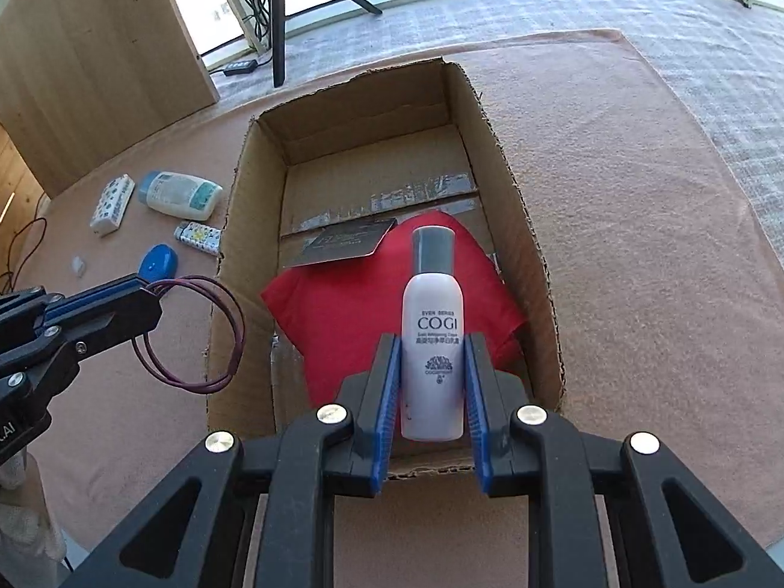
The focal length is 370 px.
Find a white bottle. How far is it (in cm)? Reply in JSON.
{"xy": [432, 352], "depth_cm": 11.2}
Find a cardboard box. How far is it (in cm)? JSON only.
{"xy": [523, 216], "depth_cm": 17.5}
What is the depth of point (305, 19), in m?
0.488
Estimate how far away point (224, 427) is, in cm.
15.2
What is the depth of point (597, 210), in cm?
24.0
